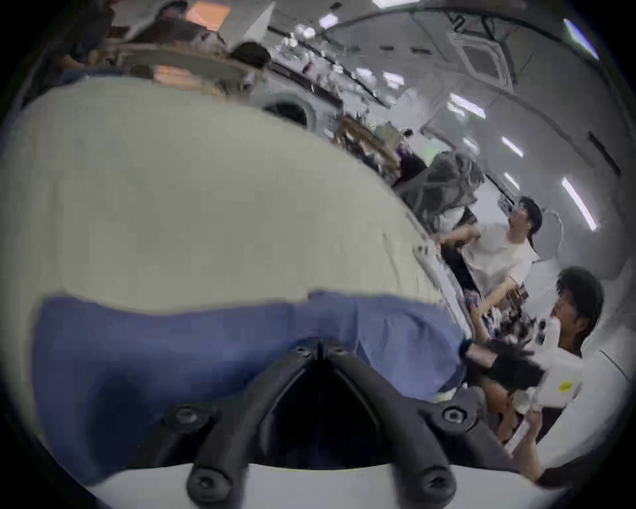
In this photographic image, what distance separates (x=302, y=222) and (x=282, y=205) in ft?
0.12

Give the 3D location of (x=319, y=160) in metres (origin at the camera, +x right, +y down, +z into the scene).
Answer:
(0.004, -0.292, 0.534)

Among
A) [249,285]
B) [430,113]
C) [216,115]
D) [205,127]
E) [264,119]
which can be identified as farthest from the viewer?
[430,113]

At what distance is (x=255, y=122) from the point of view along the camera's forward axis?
0.47 metres

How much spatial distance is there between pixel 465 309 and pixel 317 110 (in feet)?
4.42

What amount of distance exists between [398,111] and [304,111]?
604.8 cm

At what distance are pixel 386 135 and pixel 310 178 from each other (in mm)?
1443

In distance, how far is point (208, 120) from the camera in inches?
12.12

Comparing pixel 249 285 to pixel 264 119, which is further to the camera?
pixel 264 119

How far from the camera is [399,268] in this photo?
36.1 centimetres

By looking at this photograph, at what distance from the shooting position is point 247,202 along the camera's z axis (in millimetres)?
214

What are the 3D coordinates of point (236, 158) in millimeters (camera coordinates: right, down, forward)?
(-135, -160, 267)

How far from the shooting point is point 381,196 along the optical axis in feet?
2.37

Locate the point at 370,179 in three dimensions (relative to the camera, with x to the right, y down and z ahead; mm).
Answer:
(257, -371, 854)

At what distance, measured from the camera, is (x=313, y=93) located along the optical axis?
89.8cm

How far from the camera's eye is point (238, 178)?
0.769 feet

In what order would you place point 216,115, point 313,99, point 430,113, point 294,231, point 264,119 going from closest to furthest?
point 294,231, point 216,115, point 264,119, point 313,99, point 430,113

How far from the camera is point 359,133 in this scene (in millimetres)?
1200

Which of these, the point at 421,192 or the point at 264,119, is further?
the point at 421,192

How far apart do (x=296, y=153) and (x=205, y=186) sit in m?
0.34

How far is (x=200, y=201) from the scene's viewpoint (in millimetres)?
169

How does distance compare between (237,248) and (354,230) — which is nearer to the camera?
(237,248)

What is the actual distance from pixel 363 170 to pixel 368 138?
573mm
